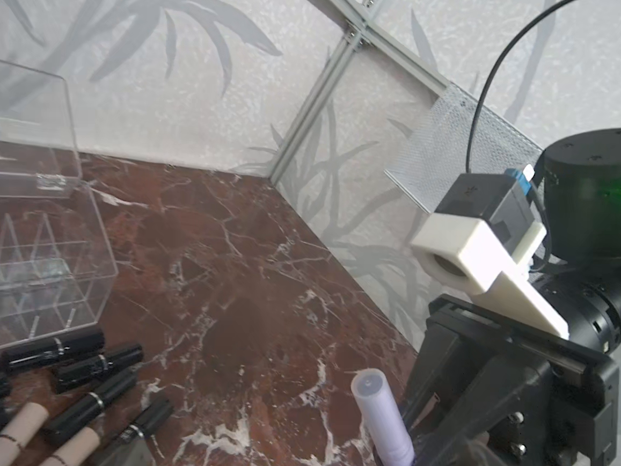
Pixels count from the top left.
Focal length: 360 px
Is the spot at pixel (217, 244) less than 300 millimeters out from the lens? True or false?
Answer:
false
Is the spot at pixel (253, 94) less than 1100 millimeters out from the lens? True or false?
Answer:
true
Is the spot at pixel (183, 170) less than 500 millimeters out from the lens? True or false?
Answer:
false
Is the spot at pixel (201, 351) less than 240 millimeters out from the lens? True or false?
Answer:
false
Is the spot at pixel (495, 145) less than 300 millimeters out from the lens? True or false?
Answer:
false
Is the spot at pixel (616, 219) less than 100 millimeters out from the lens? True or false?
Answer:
false
